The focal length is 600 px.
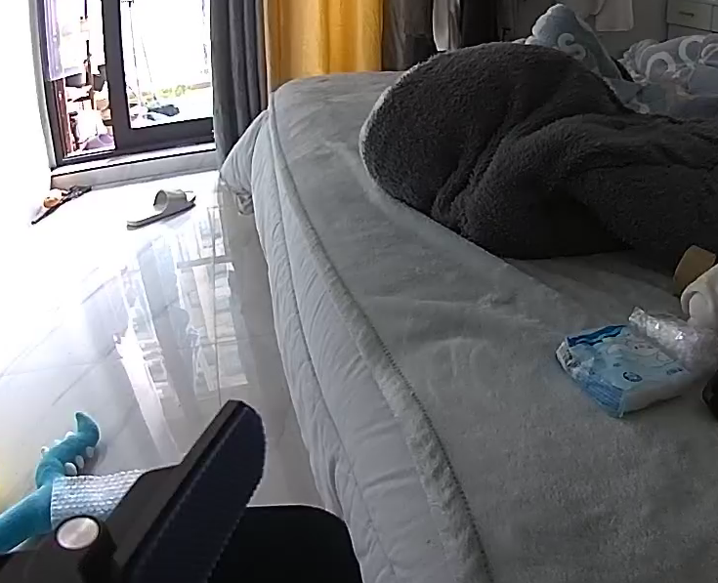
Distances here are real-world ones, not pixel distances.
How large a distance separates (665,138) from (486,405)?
13.59 inches

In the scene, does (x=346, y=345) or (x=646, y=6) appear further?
(x=646, y=6)

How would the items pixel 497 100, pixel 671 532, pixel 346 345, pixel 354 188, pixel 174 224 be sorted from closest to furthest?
1. pixel 671 532
2. pixel 346 345
3. pixel 497 100
4. pixel 354 188
5. pixel 174 224

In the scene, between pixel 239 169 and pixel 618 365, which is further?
pixel 239 169

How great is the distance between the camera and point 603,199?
0.455 m

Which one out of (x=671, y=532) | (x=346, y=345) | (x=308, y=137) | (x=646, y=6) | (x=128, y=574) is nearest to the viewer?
(x=128, y=574)

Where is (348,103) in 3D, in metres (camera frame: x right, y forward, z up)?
(-0.027, 1.056, 0.338)

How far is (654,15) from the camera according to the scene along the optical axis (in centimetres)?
222.5

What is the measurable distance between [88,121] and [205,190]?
77.6cm

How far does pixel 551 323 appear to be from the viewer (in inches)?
15.90

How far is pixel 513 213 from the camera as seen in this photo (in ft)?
1.586

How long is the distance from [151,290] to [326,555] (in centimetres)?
110.9

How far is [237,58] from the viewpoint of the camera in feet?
6.278

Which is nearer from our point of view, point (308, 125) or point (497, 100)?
point (497, 100)

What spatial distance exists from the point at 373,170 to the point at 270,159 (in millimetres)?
490

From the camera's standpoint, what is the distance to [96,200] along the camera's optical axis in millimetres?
2052

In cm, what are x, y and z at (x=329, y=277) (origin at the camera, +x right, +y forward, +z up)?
(-2.6, 52.2, 1.2)

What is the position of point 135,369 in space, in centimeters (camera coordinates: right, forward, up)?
(-46.0, 116.0, -16.1)

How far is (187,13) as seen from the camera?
2.147 m

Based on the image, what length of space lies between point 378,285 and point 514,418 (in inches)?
7.67

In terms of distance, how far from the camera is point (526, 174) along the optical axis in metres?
0.467

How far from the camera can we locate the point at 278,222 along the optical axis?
2.696 ft

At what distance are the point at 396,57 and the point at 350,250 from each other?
166.8cm
